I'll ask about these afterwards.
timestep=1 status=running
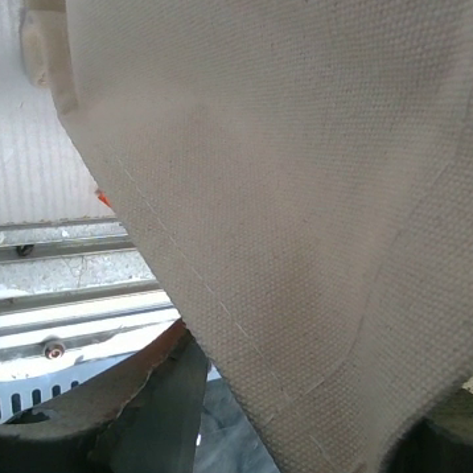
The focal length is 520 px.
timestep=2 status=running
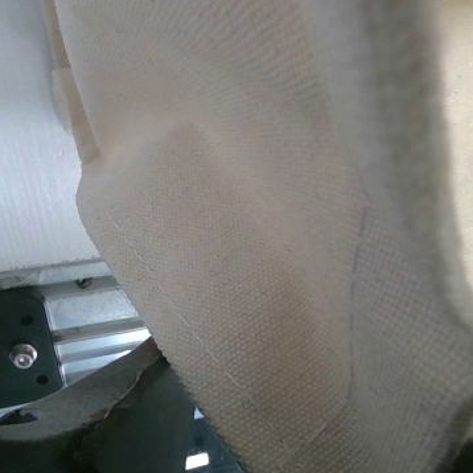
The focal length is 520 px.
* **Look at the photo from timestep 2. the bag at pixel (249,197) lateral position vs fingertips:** Left: 0.6 centimeters.
